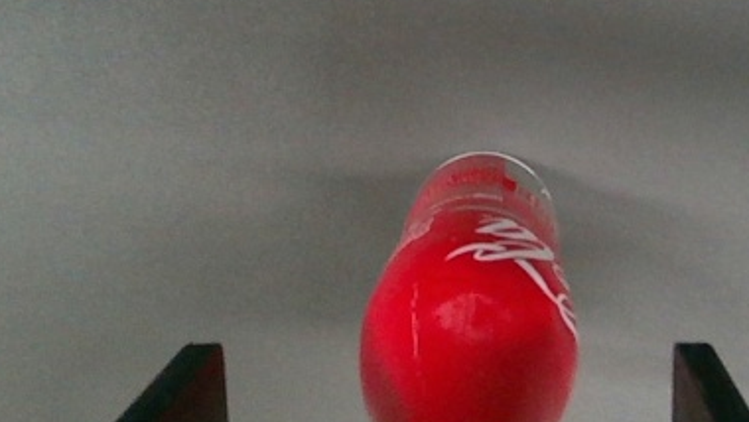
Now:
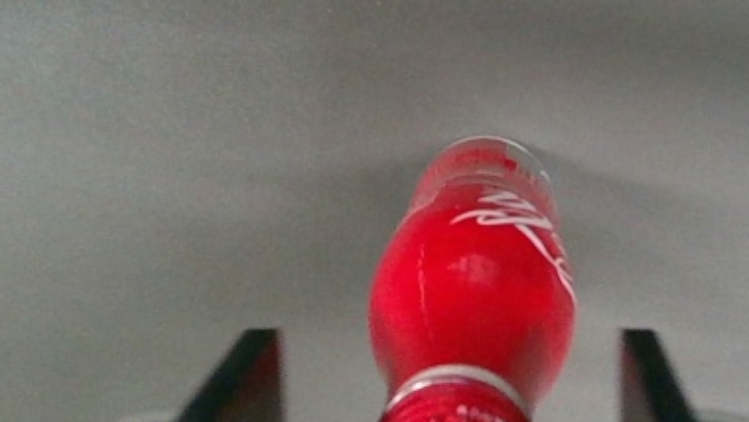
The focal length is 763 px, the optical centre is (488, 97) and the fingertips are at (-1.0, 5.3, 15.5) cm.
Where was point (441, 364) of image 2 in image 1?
out of view
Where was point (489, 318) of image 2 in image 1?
[486, 371]
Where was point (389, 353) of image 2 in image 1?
[379, 406]
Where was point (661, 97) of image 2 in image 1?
[667, 111]
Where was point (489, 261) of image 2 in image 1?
[486, 303]
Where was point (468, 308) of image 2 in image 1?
[463, 359]
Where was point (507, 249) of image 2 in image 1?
[506, 288]
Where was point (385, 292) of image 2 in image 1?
[377, 334]
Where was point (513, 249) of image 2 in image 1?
[512, 288]
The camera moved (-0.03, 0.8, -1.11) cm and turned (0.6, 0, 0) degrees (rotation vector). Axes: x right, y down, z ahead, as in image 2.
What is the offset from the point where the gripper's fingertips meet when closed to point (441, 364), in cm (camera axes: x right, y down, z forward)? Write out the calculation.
Same point in image 1: out of view, so can't triangulate
Depth by eye ≈ 13.2 cm
Right of the camera = (x - centre x) · depth / focal length = (441 - 488) · 13.2 / 763 = -0.8 cm
Down from the camera = (y - centre y) · depth / focal length = (364 - 97) · 13.2 / 763 = 4.6 cm
Offset = (right, down, depth) - fingertips = (-0.8, 4.6, 13.2) - (-1.0, 5.3, 15.5) = (0.2, -0.7, -2.3) cm
Between the fingers? yes
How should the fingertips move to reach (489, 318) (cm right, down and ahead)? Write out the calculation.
Same point in image 1: (486, 371)
Lens distortion: small
With the camera's turn undone = (486, 371) rotated by (-0.6, 0, 0) degrees = (486, 380)
Disparity in y = 380 - 318 = 62 px
Pixels from centre = 380 - 97 = 283 px
Depth = (focal length · move down - pixels from centre · move ahead) / disparity = (763 · 0.8 - 283 · (-1.11)) / 62 = (610.4 - (-314.13)) / 62 = 924.53 / 62 = 14.9 cm
Right of the camera = (x - centre x) · depth / focal length = (489 - 488) · 14.9 / 763 = 0.0 cm
Down from the camera = (y - centre y) · depth / focal length = (318 - 97) · 14.9 / 763 = 4.3 cm
Offset = (right, down, depth) - fingertips = (0.0, 4.3, 14.9) - (-1.0, 5.3, 15.5) = (1.0, -1.0, -0.6) cm
Between the fingers? maybe
